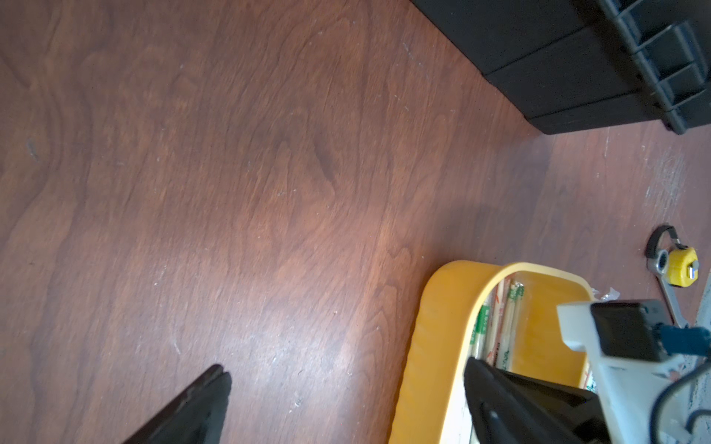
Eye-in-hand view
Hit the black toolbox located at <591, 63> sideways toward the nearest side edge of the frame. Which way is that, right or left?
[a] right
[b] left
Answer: a
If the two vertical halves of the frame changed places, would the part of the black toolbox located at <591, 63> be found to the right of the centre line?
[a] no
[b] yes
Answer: a
